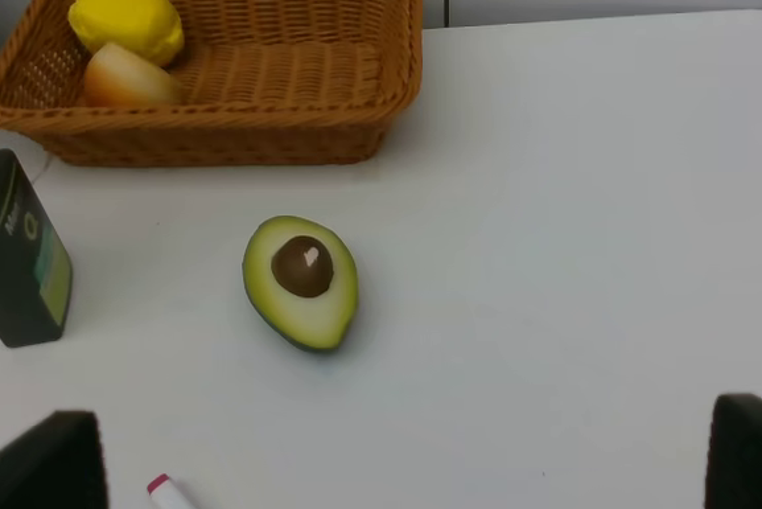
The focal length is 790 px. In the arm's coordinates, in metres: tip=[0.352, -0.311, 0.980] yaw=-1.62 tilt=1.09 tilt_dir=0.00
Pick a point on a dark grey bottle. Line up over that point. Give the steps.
Dark grey bottle: pixel (11, 255)
Spot straight below the gripper: below the picture
Gap right in the picture ~ -0.213 m
Gap up in the picture ~ 0.210 m
Picture right, in the arm's axes = (cos(yaw), sin(yaw)) = (cos(-1.62), sin(-1.62)) = (-0.049, -0.999)
Picture up, in the arm's axes = (-sin(yaw), cos(yaw)) = (0.999, -0.049)
Move = gap right * picture right + gap up * picture up = -0.213 * (-0.049, -0.999) + 0.210 * (0.999, -0.049) = (0.220, 0.202) m
New position = tip + move = (0.352, -0.311) + (0.220, 0.202) = (0.572, -0.109) m
Distance to move = sqrt(0.220**2 + 0.202**2) = 0.299 m
Lined up before the move (within 0.02 m)? 0.299 >= 0.02, so no
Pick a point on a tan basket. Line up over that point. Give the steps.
Tan basket: pixel (223, 136)
Spot straight below the gripper: below the picture
Gap right in the picture ~ -0.128 m
Gap up in the picture ~ 0.343 m
Picture right, in the arm's axes = (cos(yaw), sin(yaw)) = (cos(-1.62), sin(-1.62)) = (-0.049, -0.999)
Picture up, in the arm's axes = (-sin(yaw), cos(yaw)) = (0.999, -0.049)
Move = gap right * picture right + gap up * picture up = -0.128 * (-0.049, -0.999) + 0.343 * (0.999, -0.049) = (0.349, 0.111) m
New position = tip + move = (0.352, -0.311) + (0.349, 0.111) = (0.701, -0.200) m
Distance to move = sqrt(0.349**2 + 0.111**2) = 0.366 m
Lined up before the move (within 0.02 m)? 0.366 >= 0.02, so no
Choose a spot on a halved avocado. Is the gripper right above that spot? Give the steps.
Halved avocado: pixel (303, 282)
Spot straight below the gripper: below the picture
Gap right in the picture ~ -0.067 m
Gap up in the picture ~ 0.212 m
Picture right, in the arm's axes = (cos(yaw), sin(yaw)) = (cos(-1.62), sin(-1.62)) = (-0.049, -0.999)
Picture up, in the arm's axes = (-sin(yaw), cos(yaw)) = (0.999, -0.049)
Move = gap right * picture right + gap up * picture up = -0.067 * (-0.049, -0.999) + 0.212 * (0.999, -0.049) = (0.215, 0.057) m
New position = tip + move = (0.352, -0.311) + (0.215, 0.057) = (0.567, -0.254) m
Distance to move = sqrt(0.215**2 + 0.057**2) = 0.222 m
Lined up (within 0.02 m)? 0.222 >= 0.02, so no
